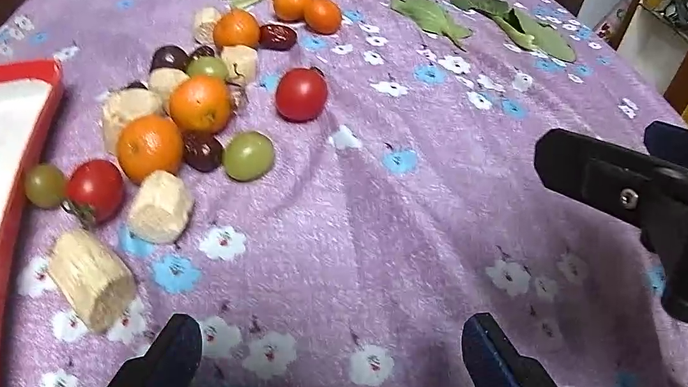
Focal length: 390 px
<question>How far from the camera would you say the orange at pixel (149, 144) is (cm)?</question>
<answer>17.4 centimeters</answer>
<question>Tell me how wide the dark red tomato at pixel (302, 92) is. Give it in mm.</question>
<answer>31 millimeters</answer>
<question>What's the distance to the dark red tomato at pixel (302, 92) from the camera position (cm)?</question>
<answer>22.4 centimeters</answer>
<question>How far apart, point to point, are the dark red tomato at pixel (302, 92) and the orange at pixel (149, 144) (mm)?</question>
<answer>95 millimeters</answer>
